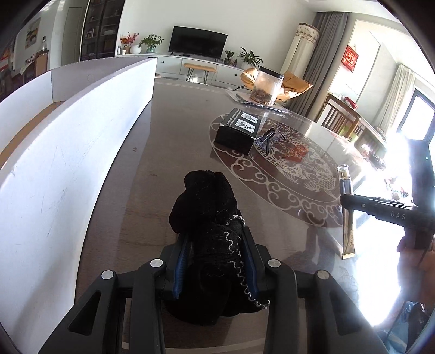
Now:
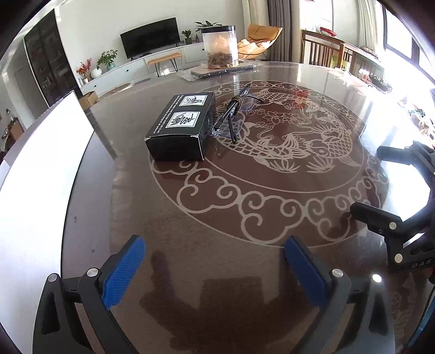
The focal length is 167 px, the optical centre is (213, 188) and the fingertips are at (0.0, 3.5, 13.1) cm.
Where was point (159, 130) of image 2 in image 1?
[230, 124]
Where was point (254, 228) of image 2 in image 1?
[274, 199]
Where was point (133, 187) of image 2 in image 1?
[197, 150]
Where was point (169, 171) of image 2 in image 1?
[225, 152]
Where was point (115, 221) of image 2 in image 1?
[180, 164]
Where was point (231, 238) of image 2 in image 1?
[262, 199]
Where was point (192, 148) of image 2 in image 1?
[242, 145]
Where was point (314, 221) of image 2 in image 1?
[305, 210]
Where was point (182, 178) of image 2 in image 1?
[234, 159]
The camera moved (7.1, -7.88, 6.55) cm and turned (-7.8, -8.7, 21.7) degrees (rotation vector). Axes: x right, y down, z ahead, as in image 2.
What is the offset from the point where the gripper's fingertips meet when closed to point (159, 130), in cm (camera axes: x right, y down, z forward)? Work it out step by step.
Same point in image 1: (230, 124)
Lens distortion: small
With the camera's turn undone = (230, 124) rotated by (7.8, 8.7, -21.7) degrees = (226, 89)
Disparity in x = 226 - 159 = 67 px
Pixels from centre = 226 - 213 = 13 px
Depth = (focal length * move right - pixels from centre * move ahead) / disparity = (167 * 7.1 - 13 * 6.55) / 67 = (1185.7 - 85.15) / 67 = 1100.55 / 67 = 16.4 cm
Right of the camera ≈ -5.7 cm
Down from the camera ≈ -6.2 cm
Offset = (right, down, depth) - fingertips = (-5.7, -6.2, 16.4) - (0.0, 3.5, 13.1) = (-5.7, -9.7, 3.3) cm
Would the fingertips close on that exact spot? no
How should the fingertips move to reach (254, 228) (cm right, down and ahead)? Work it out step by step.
Same point in image 1: (274, 199)
Lens distortion: small
With the camera's turn undone = (274, 199) rotated by (7.8, 8.7, -21.7) degrees = (300, 146)
Disparity in y = 146 - 228 = -82 px
Pixels from centre = 146 - 188 = -42 px
Depth = (focal length * move down - pixels from centre * move ahead) / disparity = (167 * (-7.88) - (-42) * 6.55) / (-82) = (-1315.96 - (-275.1)) / (-82) = -1040.86 / (-82) = 12.7 cm
Right of the camera = (x - centre x) * depth / focal length = (254 - 213) * 12.7 / 167 = 3.1 cm
Down from the camera = (y - centre y) * depth / focal length = (228 - 188) * 12.7 / 167 = 3.0 cm
Offset = (right, down, depth) - fingertips = (3.1, 3.0, 12.7) - (0.0, 3.5, 13.1) = (3.1, -0.5, -0.4) cm
Would the fingertips close on that exact spot? maybe
